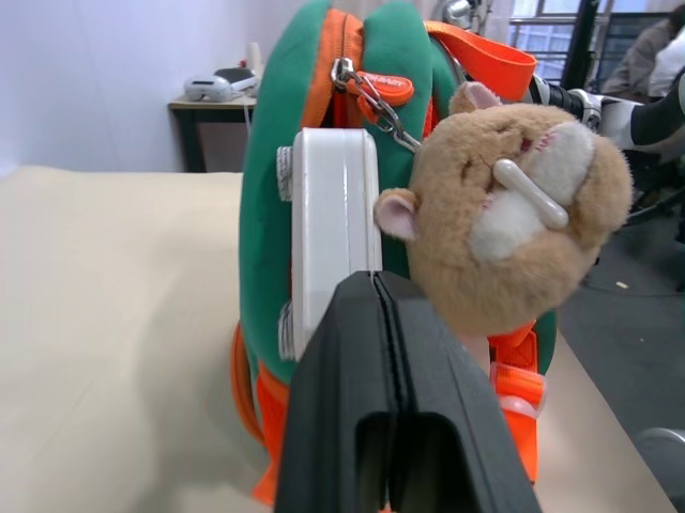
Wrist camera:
* **the flat white rounded-corner box at (334, 229) z distance from camera:** 12.0 cm
* **closer to viewer the beige plush hamster charm at (503, 214) vs point (140, 336):** The beige plush hamster charm at (503, 214)
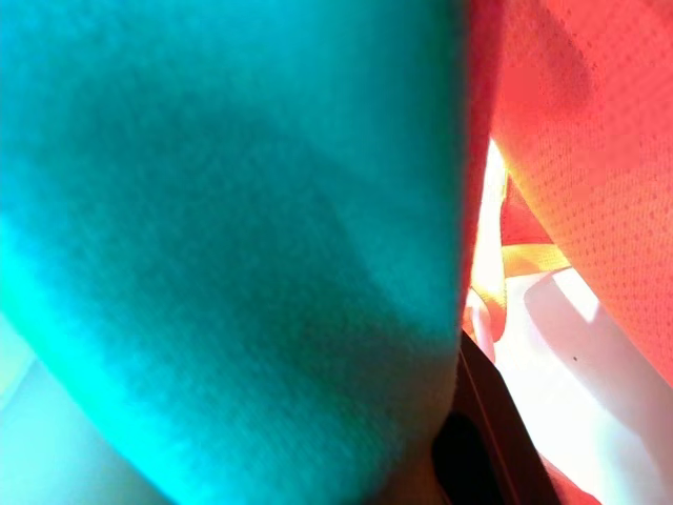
* **point (147, 101) z distance from camera:** 4.8 cm
